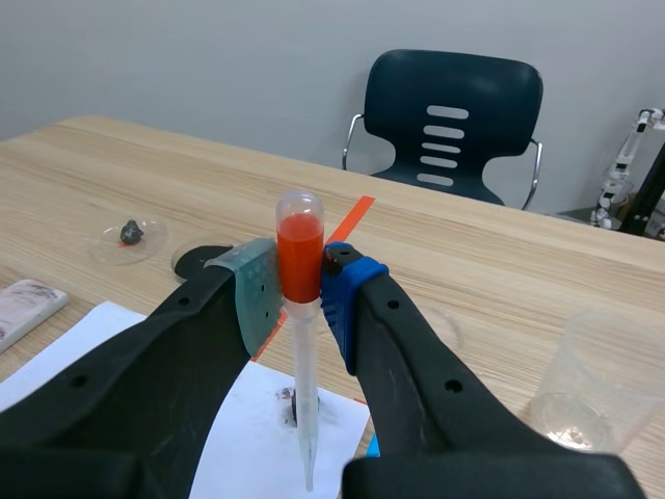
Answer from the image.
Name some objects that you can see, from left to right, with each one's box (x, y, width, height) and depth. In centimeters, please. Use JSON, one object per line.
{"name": "white paper sheet", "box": [0, 303, 369, 196], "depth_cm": 30.8}
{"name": "white eraser", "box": [0, 280, 68, 73], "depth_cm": 39.8}
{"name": "clear petri dish", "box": [87, 216, 81, 50], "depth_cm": 49.8}
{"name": "dark gray rock", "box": [121, 219, 23, 25], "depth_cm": 50.1}
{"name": "clear petri dish", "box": [171, 233, 76, 49], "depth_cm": 48.7}
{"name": "black round disc", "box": [174, 244, 59, 36], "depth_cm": 48.1}
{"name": "red tape strip", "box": [251, 195, 124, 166], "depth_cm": 56.3}
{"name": "dark blue chair", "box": [343, 50, 199, 160], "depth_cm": 110.2}
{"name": "clear petri dish", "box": [413, 297, 51, 60], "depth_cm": 41.0}
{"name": "clear plastic cup", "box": [532, 312, 133, 141], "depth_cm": 25.4}

